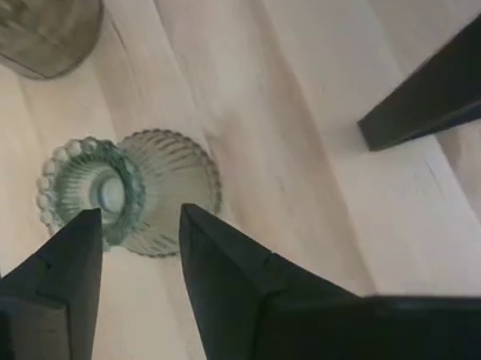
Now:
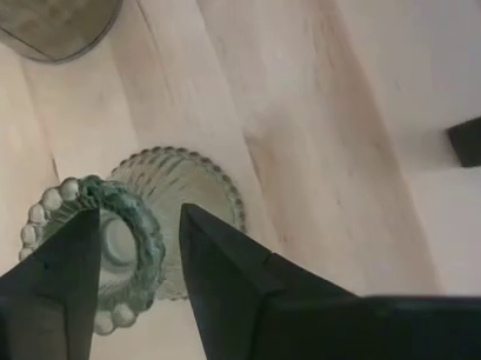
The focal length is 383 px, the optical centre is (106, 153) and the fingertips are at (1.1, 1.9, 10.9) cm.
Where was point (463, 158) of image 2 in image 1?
[371, 144]
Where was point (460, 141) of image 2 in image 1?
[366, 131]
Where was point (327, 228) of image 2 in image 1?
[273, 209]
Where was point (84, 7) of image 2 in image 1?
[68, 34]
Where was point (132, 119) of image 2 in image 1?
[113, 124]
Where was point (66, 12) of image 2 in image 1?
[54, 39]
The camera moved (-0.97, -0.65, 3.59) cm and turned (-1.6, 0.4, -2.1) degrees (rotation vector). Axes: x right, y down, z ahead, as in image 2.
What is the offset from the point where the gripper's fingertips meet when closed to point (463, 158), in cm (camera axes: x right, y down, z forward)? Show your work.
Match in image 1: (371, 144)
Lens distortion: small
With the camera's turn undone = (371, 144) rotated by (1.6, -0.4, 2.1) degrees = (368, 143)
Parallax in x = 368 − 463 = -95 px
Pixels from centre = 368 − 106 = 262 px
Depth = (focal length × move right − pixels from centre × move ahead) / parallax = (383 × (-0.97) − 262 × 3.59) / (-95) = (-371.51 − 940.58) / (-95) = -1312.09 / (-95) = 13.8 cm
Right of the camera ≈ 13.1 cm
Down from the camera ≈ 0.2 cm
Offset = (right, down, depth) − fingertips = (13.1, 0.2, 13.8) − (1.1, 1.9, 10.9) = (12.0, -1.7, 2.9) cm
Is that point where the fingertips would close? no
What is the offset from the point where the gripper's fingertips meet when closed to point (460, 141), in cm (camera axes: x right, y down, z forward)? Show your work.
Match in image 1: (366, 131)
Lens distortion: small
With the camera's turn undone = (366, 131) rotated by (1.6, -0.4, 2.1) degrees = (363, 130)
Parallax in x = 363 − 460 = -97 px
Pixels from centre = 363 − 106 = 257 px
Depth = (focal length × move right − pixels from centre × move ahead) / parallax = (383 × (-0.97) − 257 × 3.59) / (-97) = (-371.51 − 922.63) / (-97) = -1294.14 / (-97) = 13.3 cm
Right of the camera ≈ 12.5 cm
Down from the camera ≈ -0.4 cm
Offset = (right, down, depth) − fingertips = (12.5, -0.4, 13.3) − (1.1, 1.9, 10.9) = (11.4, -2.3, 2.4) cm
Is that point where the fingertips would close? no
